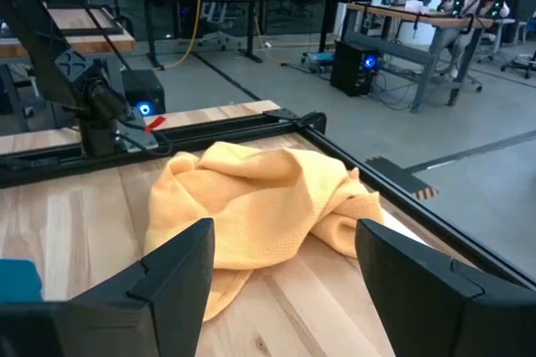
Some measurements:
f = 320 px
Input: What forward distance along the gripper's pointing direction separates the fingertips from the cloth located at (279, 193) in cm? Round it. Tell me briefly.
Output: Estimated 29 cm.
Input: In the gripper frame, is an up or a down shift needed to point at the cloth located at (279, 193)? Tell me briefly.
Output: It's down.
